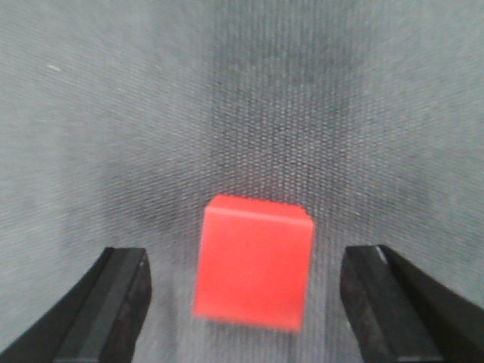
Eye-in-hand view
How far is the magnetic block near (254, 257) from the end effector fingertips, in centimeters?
0.5 centimeters
